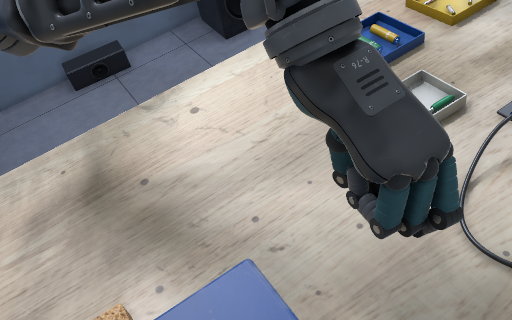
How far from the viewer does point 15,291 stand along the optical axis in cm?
49.9

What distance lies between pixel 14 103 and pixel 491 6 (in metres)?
2.287

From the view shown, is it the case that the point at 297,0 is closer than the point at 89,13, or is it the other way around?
the point at 297,0

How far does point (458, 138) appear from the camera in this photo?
534 millimetres

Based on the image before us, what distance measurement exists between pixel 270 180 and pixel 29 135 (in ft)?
6.409

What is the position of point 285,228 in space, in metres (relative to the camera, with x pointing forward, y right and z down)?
(0.492, 0.030, 0.070)

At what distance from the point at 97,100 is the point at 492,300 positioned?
84.52 inches

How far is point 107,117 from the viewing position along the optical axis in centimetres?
217.0

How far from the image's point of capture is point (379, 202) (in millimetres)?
302

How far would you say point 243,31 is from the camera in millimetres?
2470

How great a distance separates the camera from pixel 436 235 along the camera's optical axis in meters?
0.454

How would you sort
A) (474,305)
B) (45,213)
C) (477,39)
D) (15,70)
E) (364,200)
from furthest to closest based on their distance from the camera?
(15,70), (477,39), (45,213), (474,305), (364,200)

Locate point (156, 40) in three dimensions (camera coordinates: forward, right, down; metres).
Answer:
(2.584, -0.537, -0.645)

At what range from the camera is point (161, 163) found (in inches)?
23.46

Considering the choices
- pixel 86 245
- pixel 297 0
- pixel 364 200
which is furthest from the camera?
pixel 86 245

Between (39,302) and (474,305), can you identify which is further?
(39,302)

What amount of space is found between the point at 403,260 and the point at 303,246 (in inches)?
3.72

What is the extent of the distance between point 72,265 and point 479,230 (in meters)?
0.412

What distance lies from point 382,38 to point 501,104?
0.649 feet

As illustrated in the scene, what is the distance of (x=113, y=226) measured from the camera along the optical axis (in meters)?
0.537

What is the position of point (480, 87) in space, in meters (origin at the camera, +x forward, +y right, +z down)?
(0.586, 0.275, -0.089)

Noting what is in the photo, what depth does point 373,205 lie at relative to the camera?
0.323m

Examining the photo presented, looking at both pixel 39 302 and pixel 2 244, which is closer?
pixel 39 302
